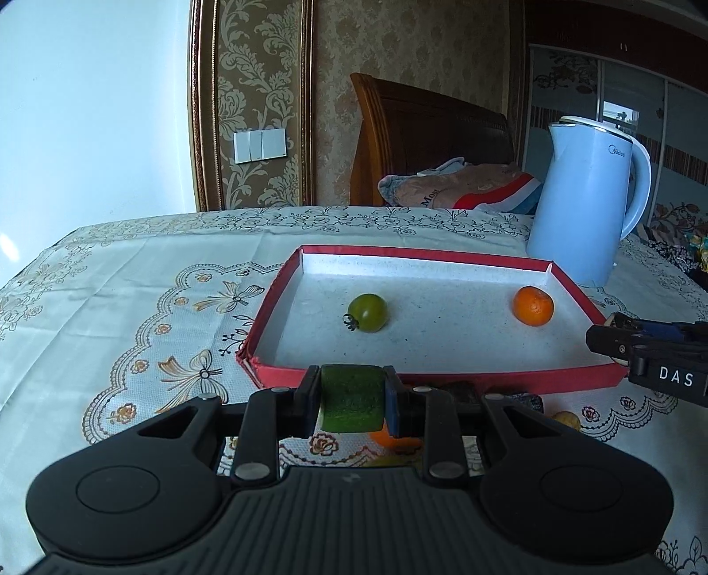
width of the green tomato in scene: 3.5 cm
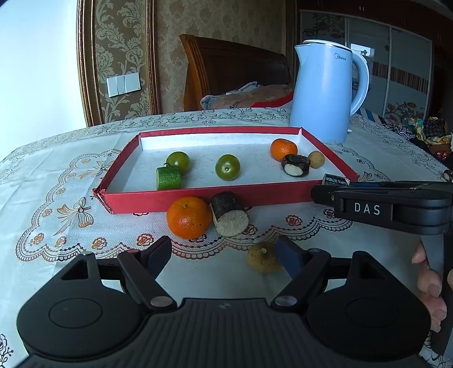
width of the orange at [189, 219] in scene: 4.2 cm
